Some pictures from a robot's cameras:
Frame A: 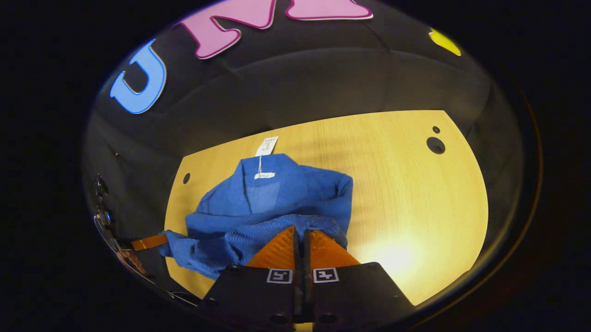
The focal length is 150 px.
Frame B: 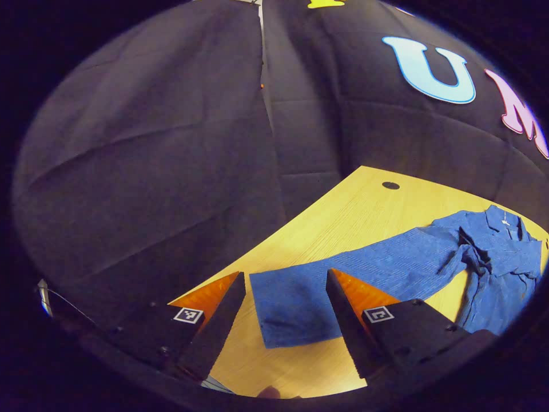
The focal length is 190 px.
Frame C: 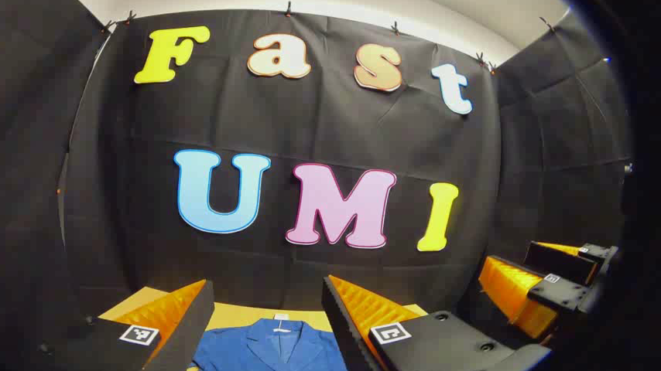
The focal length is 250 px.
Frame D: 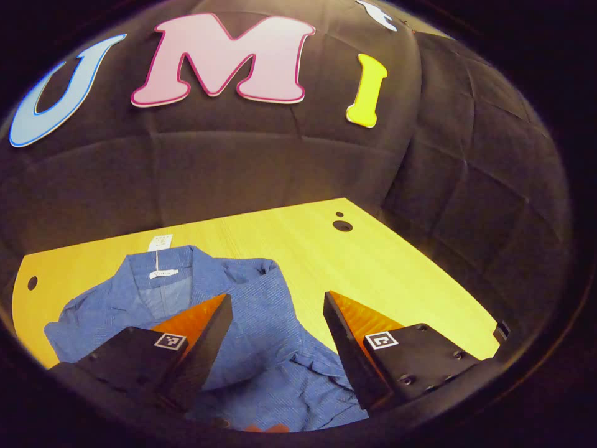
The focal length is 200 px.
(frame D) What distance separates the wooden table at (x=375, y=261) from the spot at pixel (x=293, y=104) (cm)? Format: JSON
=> {"result_cm": 42.8}
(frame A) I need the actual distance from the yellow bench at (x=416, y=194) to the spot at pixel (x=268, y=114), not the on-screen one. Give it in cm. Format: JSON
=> {"result_cm": 40.8}
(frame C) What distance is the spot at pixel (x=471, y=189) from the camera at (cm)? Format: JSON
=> {"result_cm": 98.2}
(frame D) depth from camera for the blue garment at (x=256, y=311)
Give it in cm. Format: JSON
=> {"result_cm": 24.2}
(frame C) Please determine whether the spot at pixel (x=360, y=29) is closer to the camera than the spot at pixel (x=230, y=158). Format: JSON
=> {"result": false}
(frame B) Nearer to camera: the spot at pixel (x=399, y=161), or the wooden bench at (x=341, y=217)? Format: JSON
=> {"result": "wooden bench at (x=341, y=217)"}
